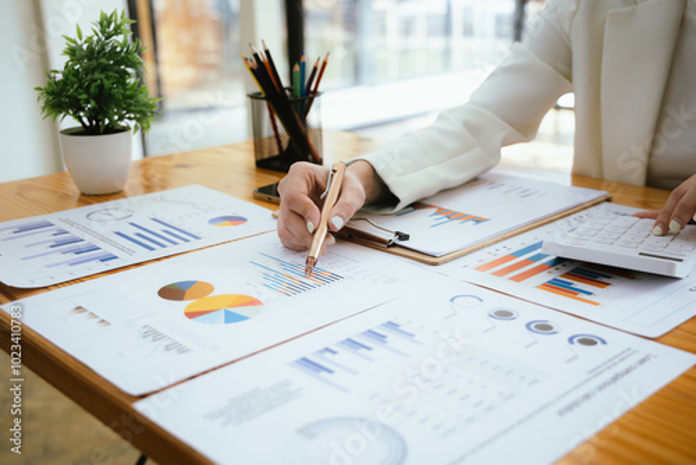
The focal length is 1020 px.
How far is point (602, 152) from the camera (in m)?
1.30
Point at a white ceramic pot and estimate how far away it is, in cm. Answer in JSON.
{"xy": [96, 160], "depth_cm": 121.0}
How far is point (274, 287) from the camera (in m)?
0.94
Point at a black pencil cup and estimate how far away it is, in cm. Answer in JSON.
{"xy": [286, 130], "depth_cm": 130.5}
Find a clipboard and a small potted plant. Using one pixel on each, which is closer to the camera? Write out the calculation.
Clipboard: pixel (444, 258), depth ≈ 99.0 cm
Small potted plant: pixel (99, 103), depth ≈ 120.3 cm
Compare the depths: 99.0 < 120.3
Closer to the camera: clipboard
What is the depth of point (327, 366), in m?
0.82
